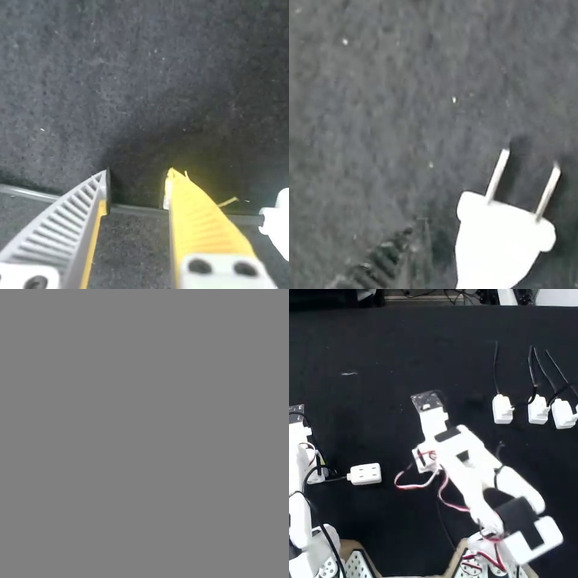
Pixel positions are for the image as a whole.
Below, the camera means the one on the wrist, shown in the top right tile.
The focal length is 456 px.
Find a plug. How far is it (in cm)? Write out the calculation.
Position in the image: (495, 261)
Edges: (456, 245), (539, 255)
Size in pixels = sqrt((539 - 456)**2 + (255 - 245)**2) = 84 px
True size ~ 2.1 cm
Depth = focal length * true size / size in pixels = 456 * 2.1 / 84 = 11.4 cm
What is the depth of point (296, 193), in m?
0.119
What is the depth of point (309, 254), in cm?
12.5
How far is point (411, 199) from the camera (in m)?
0.118
